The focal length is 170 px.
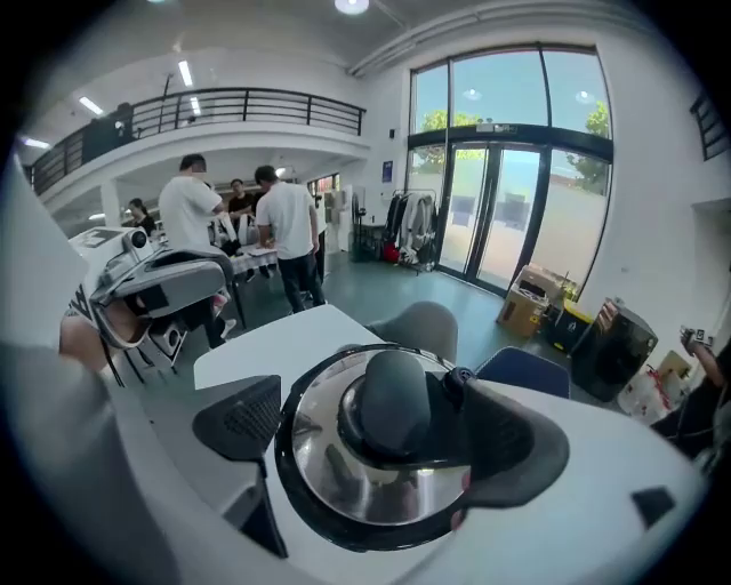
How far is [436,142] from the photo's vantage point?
9.298 ft

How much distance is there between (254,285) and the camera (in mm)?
2962

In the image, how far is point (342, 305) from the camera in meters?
2.655

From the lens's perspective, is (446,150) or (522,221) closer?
(522,221)

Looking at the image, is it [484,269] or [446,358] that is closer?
[446,358]

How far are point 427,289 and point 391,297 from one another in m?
0.796

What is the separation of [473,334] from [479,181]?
285.3 cm

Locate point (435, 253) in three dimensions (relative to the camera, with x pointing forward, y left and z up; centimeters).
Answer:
(382.7, -151.9, 103.3)

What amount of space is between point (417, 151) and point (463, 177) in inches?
54.47

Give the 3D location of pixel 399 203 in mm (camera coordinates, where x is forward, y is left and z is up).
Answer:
(3536, -633, 2075)

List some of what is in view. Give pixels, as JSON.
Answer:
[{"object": "knob", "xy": [393, 400]}]

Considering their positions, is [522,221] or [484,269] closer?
[522,221]

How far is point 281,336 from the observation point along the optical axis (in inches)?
26.28

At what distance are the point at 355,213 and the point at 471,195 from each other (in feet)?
8.792

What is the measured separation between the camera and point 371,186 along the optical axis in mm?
4429

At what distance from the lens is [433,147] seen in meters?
2.995

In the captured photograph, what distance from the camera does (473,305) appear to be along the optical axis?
273.1 cm

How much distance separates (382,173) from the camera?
13.109 feet
